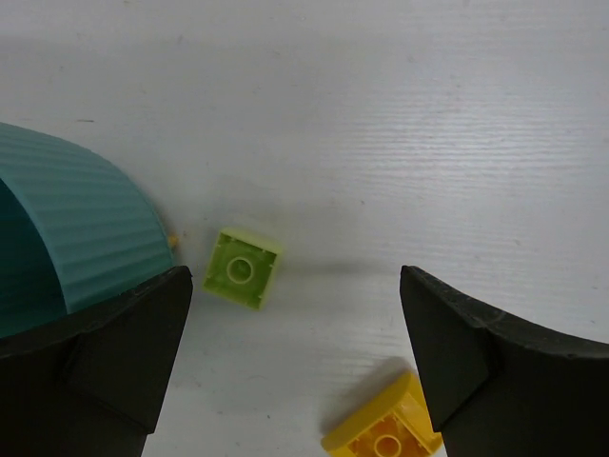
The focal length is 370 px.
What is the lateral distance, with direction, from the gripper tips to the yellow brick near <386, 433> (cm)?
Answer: 4 cm right to line up with the yellow brick near <386, 433>.
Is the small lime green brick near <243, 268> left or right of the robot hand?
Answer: For the small lime green brick near <243, 268>, it's left.
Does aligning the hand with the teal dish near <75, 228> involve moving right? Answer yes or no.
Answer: No.
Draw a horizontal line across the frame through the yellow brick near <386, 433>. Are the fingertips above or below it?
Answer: In the frame, the fingertips are above the yellow brick near <386, 433>.
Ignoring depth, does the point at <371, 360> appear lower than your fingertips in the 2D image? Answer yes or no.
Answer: Yes.
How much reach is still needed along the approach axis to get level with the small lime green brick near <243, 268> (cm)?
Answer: 2 cm more.
